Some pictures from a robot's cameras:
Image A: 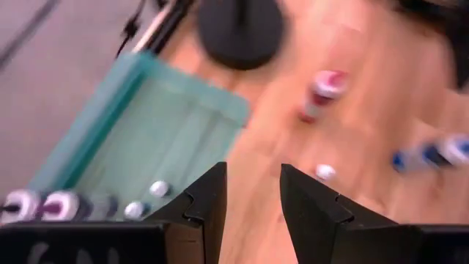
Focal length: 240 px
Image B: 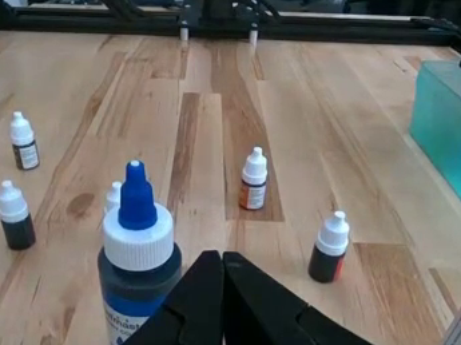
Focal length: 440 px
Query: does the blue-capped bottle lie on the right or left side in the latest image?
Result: left
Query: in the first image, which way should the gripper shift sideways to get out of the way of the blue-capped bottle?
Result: left
